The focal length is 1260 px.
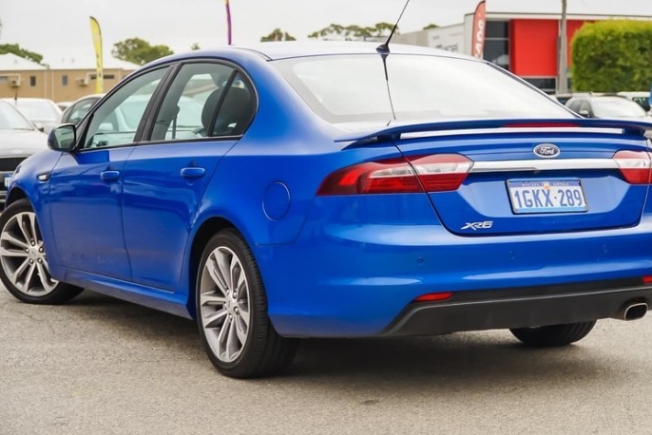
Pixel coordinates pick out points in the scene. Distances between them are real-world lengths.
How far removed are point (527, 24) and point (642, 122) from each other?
5950cm

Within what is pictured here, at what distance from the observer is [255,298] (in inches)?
218

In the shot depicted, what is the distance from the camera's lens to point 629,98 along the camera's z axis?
31.0 m

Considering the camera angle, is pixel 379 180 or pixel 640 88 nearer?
pixel 379 180

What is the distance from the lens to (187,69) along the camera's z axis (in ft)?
22.0

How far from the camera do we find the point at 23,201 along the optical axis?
826 centimetres

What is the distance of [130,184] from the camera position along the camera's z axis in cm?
663

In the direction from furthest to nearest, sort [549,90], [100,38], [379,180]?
[549,90] → [100,38] → [379,180]

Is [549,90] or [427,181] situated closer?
[427,181]

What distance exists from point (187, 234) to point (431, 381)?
4.47 feet

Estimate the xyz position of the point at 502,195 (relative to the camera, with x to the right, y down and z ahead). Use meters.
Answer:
(0.73, -0.09, 5.20)

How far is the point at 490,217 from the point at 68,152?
329 cm

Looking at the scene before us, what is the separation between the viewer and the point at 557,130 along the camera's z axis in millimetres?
5362

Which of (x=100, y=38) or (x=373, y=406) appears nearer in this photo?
(x=373, y=406)

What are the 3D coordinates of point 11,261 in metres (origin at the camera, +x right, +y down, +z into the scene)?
(-2.10, 0.30, 8.45)

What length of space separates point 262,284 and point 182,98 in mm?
1503

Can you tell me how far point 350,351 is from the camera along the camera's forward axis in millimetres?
6556

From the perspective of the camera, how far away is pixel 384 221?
5078 mm

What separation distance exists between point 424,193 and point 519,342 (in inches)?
77.1

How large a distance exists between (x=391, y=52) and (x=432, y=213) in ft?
4.90

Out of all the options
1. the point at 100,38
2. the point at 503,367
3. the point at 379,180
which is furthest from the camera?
the point at 100,38

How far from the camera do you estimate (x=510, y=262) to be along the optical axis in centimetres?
518

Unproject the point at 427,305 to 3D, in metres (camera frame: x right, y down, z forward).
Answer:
(0.41, 0.35, 5.08)
